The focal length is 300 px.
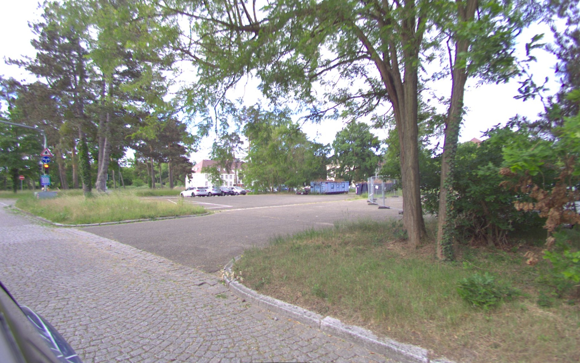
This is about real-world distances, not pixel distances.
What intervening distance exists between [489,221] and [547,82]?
4.51 m

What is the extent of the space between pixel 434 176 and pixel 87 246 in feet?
29.0

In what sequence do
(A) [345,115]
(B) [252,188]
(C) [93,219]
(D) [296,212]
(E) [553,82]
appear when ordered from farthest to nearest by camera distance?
(B) [252,188] > (D) [296,212] > (C) [93,219] > (A) [345,115] > (E) [553,82]

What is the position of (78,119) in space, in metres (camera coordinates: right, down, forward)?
(-19.35, -5.58, 28.25)

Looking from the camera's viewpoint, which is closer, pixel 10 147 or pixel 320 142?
pixel 320 142

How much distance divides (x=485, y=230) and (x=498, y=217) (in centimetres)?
35

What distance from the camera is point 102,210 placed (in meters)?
14.1

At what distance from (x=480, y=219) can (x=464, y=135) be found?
1.97 m

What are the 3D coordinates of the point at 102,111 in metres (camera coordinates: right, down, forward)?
(-15.27, -5.61, 25.13)

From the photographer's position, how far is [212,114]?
480cm

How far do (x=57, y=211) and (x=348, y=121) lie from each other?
14790 mm

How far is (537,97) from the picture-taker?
295 cm

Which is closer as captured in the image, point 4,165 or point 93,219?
point 93,219

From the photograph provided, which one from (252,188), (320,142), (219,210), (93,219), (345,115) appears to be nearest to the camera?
(320,142)

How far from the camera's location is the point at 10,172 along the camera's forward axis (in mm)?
48681

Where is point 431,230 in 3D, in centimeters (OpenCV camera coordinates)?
(293, 97, 604)

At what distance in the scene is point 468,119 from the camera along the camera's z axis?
4.99 metres

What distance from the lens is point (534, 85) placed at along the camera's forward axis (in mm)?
2830

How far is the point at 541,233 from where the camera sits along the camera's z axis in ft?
21.7

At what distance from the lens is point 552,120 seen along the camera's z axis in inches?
263

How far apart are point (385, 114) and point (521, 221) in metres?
4.24

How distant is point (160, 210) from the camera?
1567 cm

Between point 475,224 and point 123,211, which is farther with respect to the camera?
point 123,211
